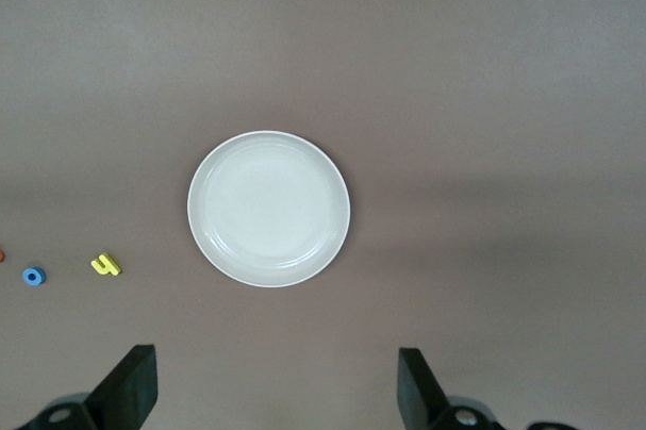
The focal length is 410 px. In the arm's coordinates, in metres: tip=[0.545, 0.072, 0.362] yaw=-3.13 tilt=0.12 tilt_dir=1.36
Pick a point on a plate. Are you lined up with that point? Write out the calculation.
Plate: pixel (268, 202)
Where the gripper would land: (304, 187)
Error right in the image: about -0.045 m
Error up in the image: about -0.019 m
Image right, in the arm's axes = (cos(yaw), sin(yaw)) = (cos(-3.13), sin(-3.13)) = (-1.000, -0.012)
Image up, in the arm's axes = (-sin(yaw), cos(yaw)) = (0.012, -1.000)
Move = error right * image right + error up * image up = -0.045 * (-1.000, -0.012) + (-0.019) * (0.012, -1.000) = (0.045, 0.020) m
Goal = tip + move = (0.545, 0.072) + (0.045, 0.020) = (0.590, 0.092) m
Distance to move = sqrt(0.045^2 + 0.020^2) = 0.049 m
Lined up (within 0.02 m)? 0.049 >= 0.02, so no
